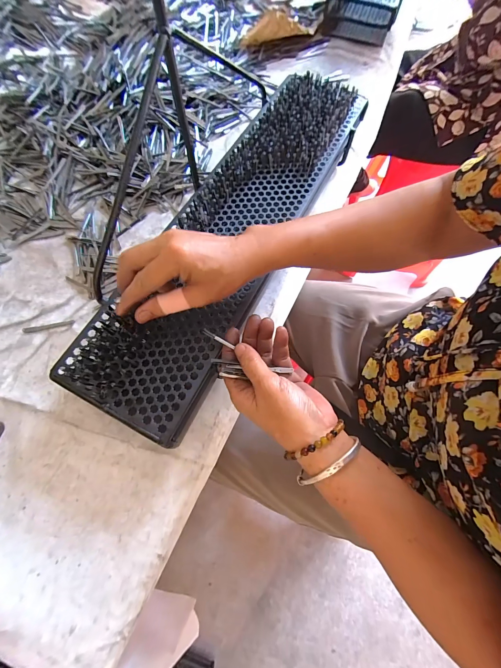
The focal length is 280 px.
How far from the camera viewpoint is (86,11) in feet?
2.182

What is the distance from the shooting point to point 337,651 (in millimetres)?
719

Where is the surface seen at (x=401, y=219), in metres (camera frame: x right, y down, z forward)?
(0.156, -0.118, 0.291)

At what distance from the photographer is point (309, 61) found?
2.049 ft

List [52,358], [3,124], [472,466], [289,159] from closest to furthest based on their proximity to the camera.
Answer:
[472,466]
[52,358]
[289,159]
[3,124]

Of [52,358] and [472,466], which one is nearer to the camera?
[472,466]

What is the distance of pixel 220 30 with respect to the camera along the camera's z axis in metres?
0.605

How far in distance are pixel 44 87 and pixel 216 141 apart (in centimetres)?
35.4

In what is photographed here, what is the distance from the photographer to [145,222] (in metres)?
0.441

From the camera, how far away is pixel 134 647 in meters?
0.317

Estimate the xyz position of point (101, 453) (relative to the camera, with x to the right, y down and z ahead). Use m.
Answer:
(-0.169, 0.135, 0.320)

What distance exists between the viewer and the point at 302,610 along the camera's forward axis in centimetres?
74.6

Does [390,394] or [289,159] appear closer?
[390,394]

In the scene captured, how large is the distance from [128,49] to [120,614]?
850 millimetres

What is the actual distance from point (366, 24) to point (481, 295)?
78.2cm

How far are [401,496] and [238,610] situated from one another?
809mm

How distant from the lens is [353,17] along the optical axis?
0.631 metres

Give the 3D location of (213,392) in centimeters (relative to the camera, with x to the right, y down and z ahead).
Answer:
(-4.5, 7.2, 34.8)

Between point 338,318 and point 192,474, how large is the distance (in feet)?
0.966

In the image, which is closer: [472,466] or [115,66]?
[472,466]

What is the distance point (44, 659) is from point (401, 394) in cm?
42.5

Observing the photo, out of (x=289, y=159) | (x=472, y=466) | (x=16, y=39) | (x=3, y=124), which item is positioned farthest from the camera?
(x=16, y=39)

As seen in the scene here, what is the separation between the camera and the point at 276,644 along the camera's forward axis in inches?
28.07
